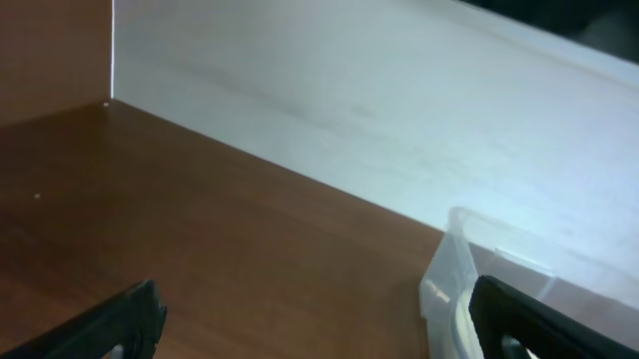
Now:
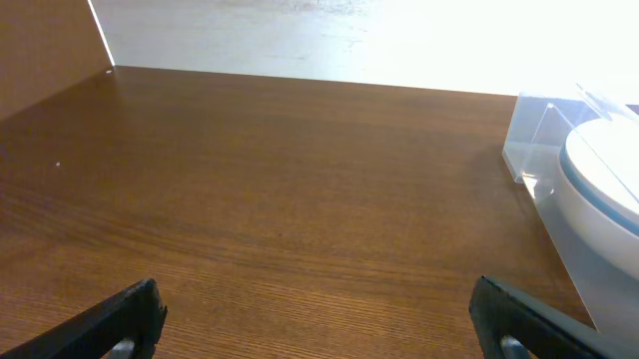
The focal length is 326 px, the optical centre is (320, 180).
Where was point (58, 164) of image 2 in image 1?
[37, 196]
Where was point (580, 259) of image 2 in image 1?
out of view
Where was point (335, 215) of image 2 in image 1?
[275, 314]
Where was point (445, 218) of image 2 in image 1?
[360, 338]
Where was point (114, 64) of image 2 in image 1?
[112, 97]
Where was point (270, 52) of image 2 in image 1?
[258, 136]
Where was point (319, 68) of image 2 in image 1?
[296, 161]
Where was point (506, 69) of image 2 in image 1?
[441, 210]
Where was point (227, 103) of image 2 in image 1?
[208, 172]
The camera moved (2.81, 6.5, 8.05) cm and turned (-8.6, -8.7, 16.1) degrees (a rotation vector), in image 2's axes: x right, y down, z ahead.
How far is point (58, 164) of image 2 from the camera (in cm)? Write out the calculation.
Match in image 1: (37, 196)
Lens distortion: small
With the camera's turn undone = (37, 196) rotated by (8.6, 8.7, -16.1) degrees = (123, 211)
Shift in x = 123 - 58 = 65 px
Pixels from centre = 123 - 320 = -197 px
Depth = (focal length × move right - pixels from centre × move ahead) / shift = (326 × 2.81 - (-197) × 8.05) / 65 = (916.06 - (-1585.85)) / 65 = 2501.91 / 65 = 38.5 cm
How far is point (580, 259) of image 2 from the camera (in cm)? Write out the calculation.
Match in image 1: out of view, so can't triangulate
Depth ≈ 27.0 cm
